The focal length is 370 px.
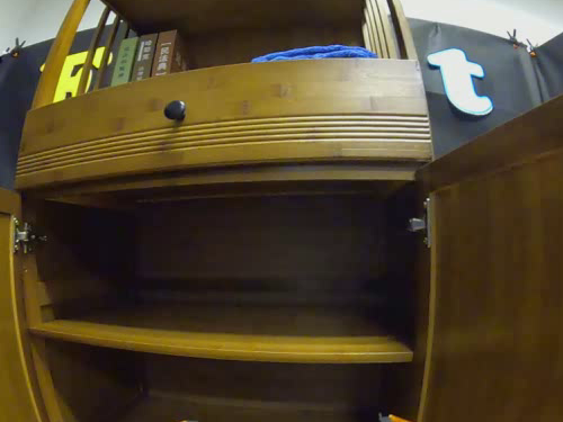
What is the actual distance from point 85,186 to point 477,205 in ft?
1.414

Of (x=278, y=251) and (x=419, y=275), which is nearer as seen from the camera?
(x=419, y=275)

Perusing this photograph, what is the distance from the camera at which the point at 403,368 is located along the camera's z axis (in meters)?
0.411

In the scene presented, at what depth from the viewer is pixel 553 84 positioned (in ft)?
2.999

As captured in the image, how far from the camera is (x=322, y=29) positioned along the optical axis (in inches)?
32.80

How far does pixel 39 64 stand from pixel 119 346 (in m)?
1.074

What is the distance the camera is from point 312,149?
375 millimetres

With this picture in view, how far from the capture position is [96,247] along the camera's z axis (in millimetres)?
595

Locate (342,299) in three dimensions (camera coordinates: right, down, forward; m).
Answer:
(0.122, 0.196, 0.678)

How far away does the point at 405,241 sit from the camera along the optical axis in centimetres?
44.3

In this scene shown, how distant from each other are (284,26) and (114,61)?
43.1 centimetres

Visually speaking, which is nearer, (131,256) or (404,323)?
(404,323)

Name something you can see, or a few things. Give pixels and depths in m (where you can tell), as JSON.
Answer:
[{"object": "black knob", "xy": [176, 109], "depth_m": 0.382}, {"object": "blue cloth", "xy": [314, 53]}, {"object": "wooden shoe cabinet", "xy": [223, 129], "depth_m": 0.391}]

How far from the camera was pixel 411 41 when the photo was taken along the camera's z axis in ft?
1.327

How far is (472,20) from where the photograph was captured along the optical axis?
1076 millimetres

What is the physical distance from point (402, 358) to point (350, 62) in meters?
0.396

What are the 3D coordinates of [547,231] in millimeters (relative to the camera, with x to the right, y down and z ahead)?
(156, 7, 170)

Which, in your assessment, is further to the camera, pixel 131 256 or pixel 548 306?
pixel 131 256
